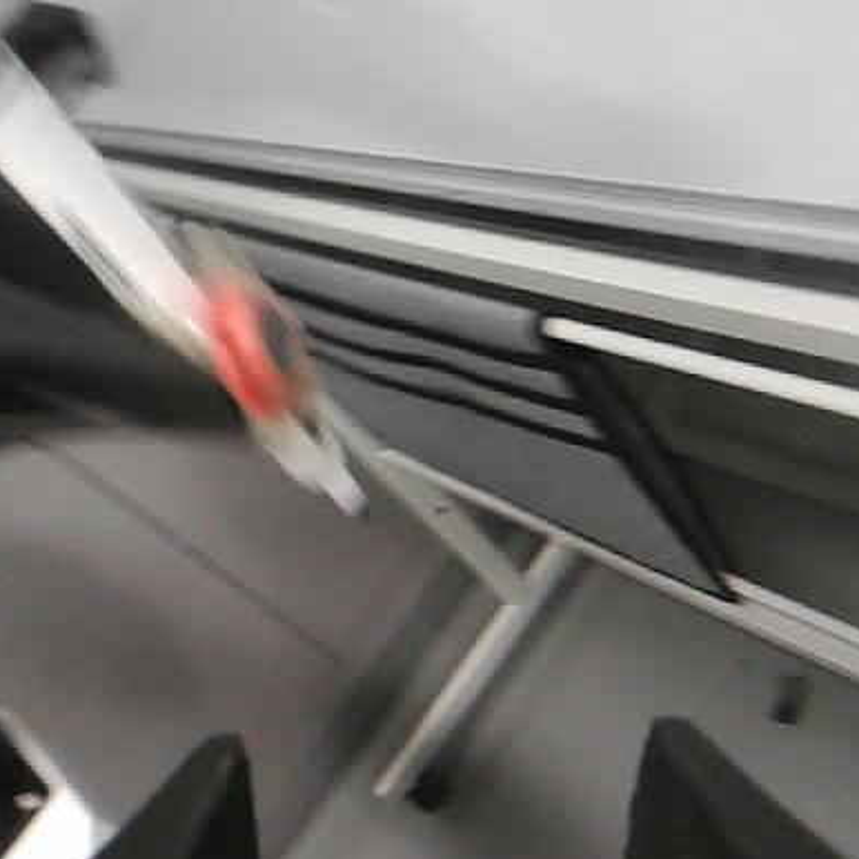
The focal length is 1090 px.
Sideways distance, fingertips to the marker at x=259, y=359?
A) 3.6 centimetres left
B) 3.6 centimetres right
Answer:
A) 3.6 centimetres left
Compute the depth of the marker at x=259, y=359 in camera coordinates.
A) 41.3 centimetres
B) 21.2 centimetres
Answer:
B) 21.2 centimetres
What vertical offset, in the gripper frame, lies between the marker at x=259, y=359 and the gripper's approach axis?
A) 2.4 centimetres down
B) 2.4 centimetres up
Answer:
B) 2.4 centimetres up
